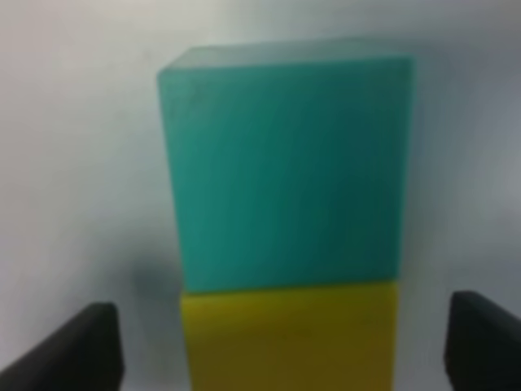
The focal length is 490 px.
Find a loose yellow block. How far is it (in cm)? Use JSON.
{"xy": [289, 337], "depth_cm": 10.0}
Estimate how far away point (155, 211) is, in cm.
12.5
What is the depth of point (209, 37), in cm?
11.2
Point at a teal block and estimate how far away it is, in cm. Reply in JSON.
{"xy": [285, 163], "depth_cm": 8.7}
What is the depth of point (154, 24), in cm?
11.0
